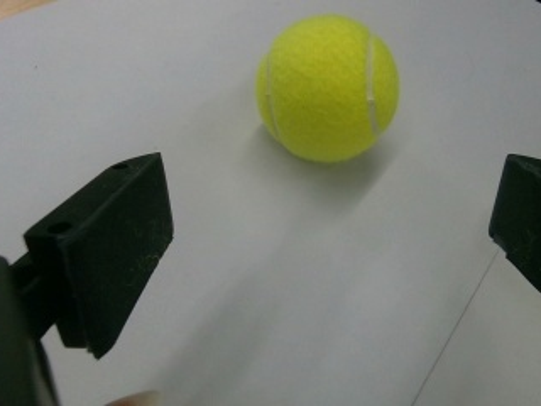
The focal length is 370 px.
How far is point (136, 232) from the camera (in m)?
0.081
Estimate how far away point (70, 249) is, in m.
0.062
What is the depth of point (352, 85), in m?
0.146
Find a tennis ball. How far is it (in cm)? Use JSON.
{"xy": [327, 80], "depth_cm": 14.5}
